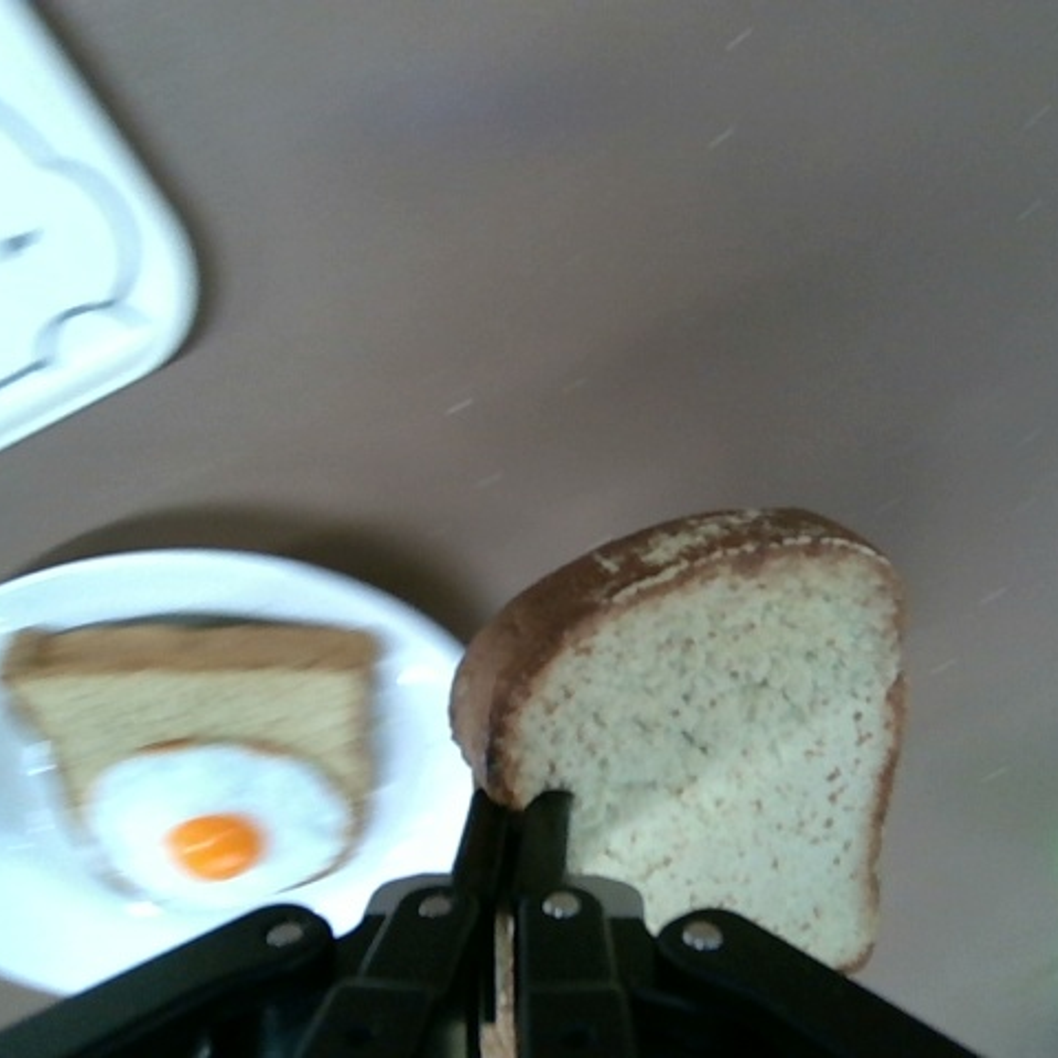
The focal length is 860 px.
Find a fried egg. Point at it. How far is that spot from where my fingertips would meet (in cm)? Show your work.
Where the fingertips would meet: pixel (524, 843), depth ≈ 16.4 cm
Fried egg: pixel (210, 825), depth ≈ 31.0 cm
Forward = object depth - fingertip depth = 31.0 - 16.4 = 14.6 cm
Right of the fingertips ≈ -12.5 cm
Down from the fingertips ≈ 4.7 cm
Straight-line distance = √(forward² + right² + down²) = √(14.6² + (-12.5)² + 4.7²) = 19.8 cm
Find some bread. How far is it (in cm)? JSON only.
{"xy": [699, 677], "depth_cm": 16.1}
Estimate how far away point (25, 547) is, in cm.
28.1
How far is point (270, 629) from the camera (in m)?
0.283
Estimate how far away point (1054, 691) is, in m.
0.418
